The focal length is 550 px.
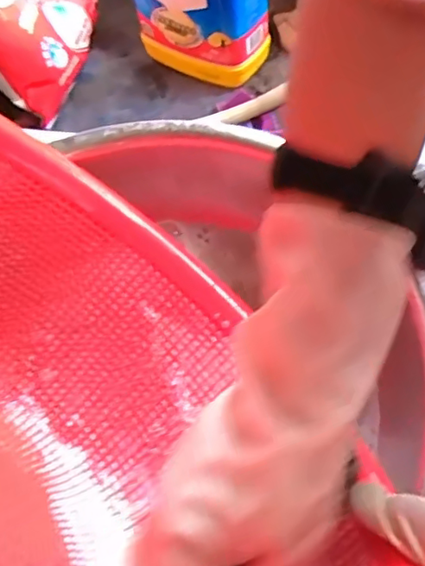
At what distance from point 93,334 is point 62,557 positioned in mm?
144

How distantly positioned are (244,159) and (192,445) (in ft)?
0.812

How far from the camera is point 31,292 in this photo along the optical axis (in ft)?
1.495

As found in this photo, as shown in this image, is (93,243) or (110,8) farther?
(110,8)

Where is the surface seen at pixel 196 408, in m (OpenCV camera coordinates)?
(-0.008, 0.085, 0.434)

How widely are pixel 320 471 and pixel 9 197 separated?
29.8 centimetres

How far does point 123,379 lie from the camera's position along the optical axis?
1.492 feet

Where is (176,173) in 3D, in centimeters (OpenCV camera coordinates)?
(-3.0, -9.4, 47.0)

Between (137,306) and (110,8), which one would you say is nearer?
(137,306)

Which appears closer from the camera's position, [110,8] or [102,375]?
[102,375]

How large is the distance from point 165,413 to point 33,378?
10.1 cm

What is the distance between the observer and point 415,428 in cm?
44.1

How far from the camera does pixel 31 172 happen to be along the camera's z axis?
0.433m

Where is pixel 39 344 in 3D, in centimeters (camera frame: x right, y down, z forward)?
(-12.4, 3.9, 45.9)

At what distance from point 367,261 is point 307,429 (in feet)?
0.251

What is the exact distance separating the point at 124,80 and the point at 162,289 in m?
0.321

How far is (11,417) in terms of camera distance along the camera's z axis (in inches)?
17.23

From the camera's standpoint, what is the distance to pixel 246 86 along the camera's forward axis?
64.0 cm

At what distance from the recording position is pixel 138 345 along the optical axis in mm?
458

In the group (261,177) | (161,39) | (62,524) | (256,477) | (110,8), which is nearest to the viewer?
(256,477)

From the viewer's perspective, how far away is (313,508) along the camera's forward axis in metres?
0.260

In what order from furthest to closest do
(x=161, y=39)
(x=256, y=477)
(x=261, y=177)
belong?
(x=161, y=39), (x=261, y=177), (x=256, y=477)

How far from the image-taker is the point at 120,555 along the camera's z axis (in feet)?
1.294
